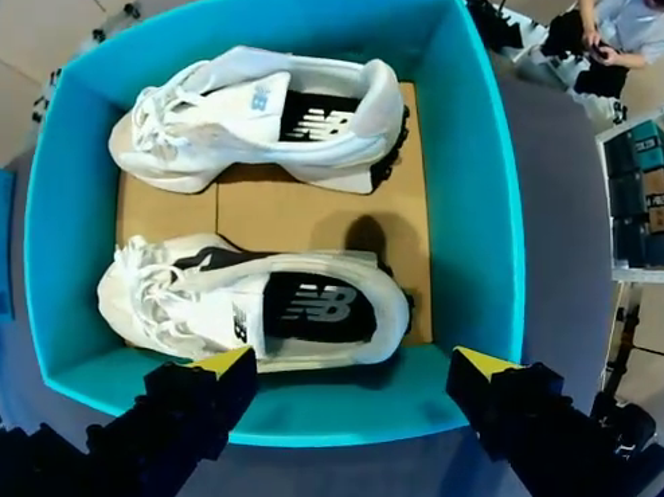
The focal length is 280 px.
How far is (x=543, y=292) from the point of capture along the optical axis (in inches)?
10.47

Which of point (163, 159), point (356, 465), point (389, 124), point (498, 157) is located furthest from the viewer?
point (356, 465)

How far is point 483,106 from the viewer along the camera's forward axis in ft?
0.47

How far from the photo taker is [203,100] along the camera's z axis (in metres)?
0.20

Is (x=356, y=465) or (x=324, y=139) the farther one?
(x=356, y=465)

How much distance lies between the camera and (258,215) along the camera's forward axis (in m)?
0.27

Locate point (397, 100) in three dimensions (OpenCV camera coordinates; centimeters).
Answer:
(4.0, -9.4, 15.8)

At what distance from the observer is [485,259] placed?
159 mm

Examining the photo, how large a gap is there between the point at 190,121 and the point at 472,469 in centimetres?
49.6

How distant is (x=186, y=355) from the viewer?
167 millimetres

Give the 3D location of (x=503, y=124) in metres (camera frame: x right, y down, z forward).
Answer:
(0.098, -0.073, 0.131)

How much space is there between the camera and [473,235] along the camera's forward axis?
0.575ft

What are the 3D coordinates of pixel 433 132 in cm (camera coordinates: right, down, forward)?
(9.1, -10.7, 23.2)

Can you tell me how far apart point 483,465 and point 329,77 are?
0.48 m

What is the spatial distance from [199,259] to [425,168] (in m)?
0.22

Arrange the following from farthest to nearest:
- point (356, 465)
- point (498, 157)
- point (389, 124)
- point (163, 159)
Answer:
point (356, 465) > point (163, 159) > point (389, 124) > point (498, 157)

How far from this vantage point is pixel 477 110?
149 millimetres

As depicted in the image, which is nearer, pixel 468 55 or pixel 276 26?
pixel 468 55

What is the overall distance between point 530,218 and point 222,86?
346mm

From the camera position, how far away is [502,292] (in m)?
0.14

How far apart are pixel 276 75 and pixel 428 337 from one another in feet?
0.89

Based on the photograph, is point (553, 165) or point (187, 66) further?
point (553, 165)

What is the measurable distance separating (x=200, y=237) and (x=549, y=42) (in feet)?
5.50
